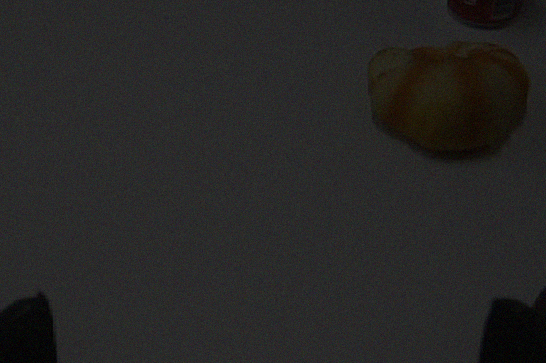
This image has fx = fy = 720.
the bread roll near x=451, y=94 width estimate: 10 cm
